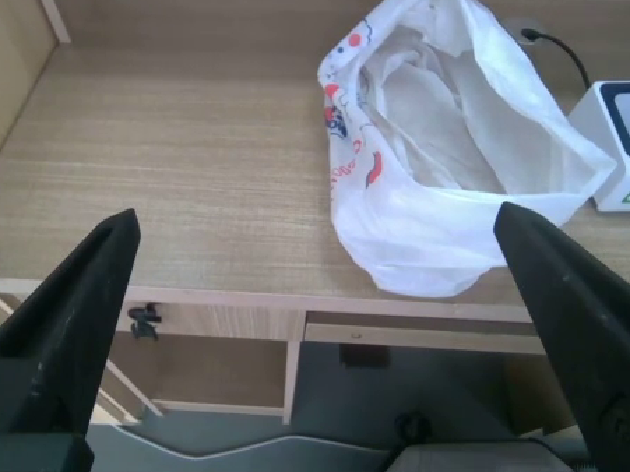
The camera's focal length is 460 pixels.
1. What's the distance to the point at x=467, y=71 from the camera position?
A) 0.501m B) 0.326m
A) 0.501m
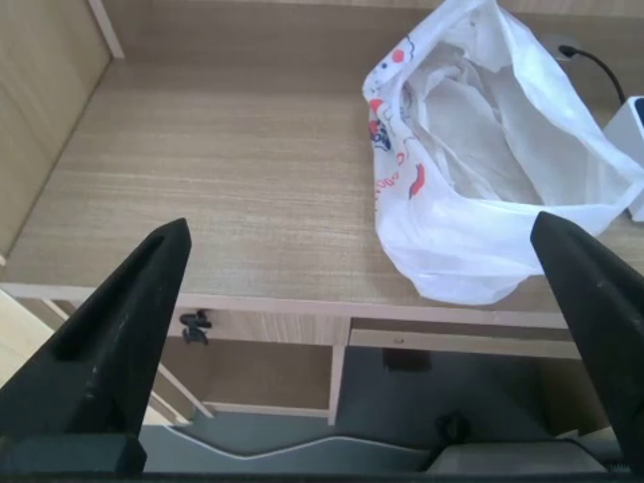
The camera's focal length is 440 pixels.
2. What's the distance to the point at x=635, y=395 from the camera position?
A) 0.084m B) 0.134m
A) 0.084m
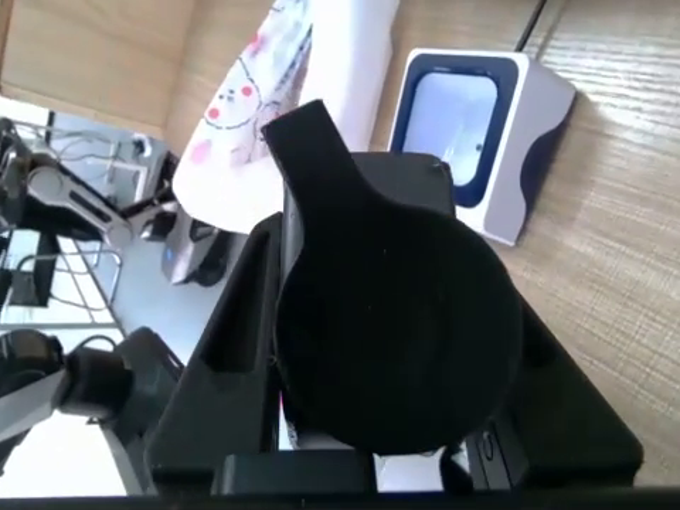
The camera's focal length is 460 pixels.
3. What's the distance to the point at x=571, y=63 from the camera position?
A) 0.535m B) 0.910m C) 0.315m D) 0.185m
C) 0.315m
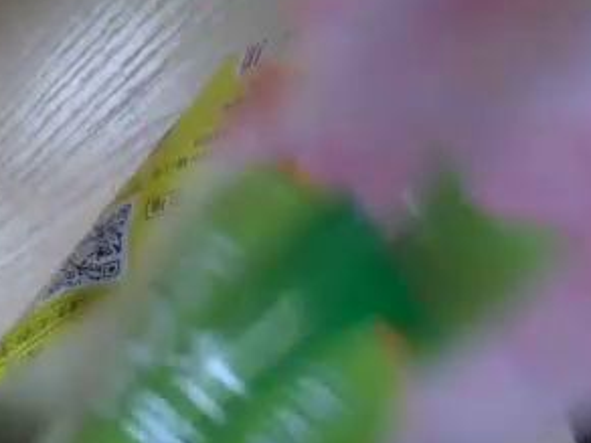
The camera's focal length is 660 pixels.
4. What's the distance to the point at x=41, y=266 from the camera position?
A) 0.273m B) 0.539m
A) 0.273m
